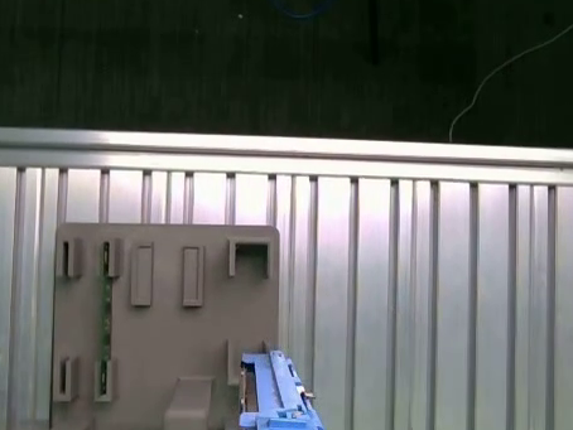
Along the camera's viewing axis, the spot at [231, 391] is 17.7 in out.
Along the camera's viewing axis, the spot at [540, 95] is 56.1 in out.
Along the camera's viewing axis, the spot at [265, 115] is 52.2 in out.
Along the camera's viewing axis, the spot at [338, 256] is 19.0 in out.
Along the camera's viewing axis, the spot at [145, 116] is 50.8 in out.
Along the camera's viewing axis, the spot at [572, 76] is 56.8 in out.
